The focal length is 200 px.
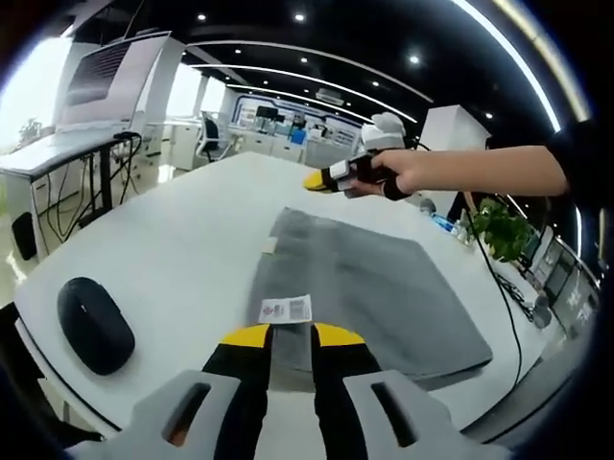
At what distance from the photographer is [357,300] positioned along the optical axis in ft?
0.797

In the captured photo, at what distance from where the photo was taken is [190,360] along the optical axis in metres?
0.119

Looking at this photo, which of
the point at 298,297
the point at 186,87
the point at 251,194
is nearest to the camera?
the point at 298,297

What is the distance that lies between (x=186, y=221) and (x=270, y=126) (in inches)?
231.06

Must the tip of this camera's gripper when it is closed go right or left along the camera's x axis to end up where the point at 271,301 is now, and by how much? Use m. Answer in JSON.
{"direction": "left", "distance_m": 0.028}

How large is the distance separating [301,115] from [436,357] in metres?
6.243

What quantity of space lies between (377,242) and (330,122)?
589.5cm

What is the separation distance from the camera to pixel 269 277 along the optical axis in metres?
0.237

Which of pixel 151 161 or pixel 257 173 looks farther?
pixel 151 161

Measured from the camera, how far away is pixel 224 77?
455.9 centimetres

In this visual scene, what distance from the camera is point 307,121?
5.317 metres

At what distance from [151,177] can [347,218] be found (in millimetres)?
2874

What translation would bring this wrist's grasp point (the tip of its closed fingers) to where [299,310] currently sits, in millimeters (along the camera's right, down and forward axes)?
(2, 26, 70)

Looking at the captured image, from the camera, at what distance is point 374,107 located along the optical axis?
4.849 meters

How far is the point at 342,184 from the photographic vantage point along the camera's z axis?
12.38 inches

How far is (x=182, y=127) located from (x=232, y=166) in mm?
3035

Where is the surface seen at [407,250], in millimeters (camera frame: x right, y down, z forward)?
(260, 41, 446)

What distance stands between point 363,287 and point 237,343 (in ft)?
0.728

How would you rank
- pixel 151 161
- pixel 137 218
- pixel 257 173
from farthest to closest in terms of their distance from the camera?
pixel 151 161 > pixel 257 173 > pixel 137 218

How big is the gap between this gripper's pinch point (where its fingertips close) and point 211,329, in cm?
8.7

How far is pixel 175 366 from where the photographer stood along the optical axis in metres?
0.108

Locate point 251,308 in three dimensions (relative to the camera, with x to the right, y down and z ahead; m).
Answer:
(-0.048, 0.074, 0.189)

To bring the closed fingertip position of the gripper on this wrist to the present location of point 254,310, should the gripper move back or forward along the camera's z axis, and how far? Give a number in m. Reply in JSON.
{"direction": "forward", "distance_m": 0.063}

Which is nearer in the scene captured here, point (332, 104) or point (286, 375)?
point (286, 375)

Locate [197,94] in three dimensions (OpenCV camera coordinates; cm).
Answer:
(-284.6, -385.2, 411.3)

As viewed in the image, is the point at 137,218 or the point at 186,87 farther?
the point at 186,87

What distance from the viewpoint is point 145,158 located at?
2733mm
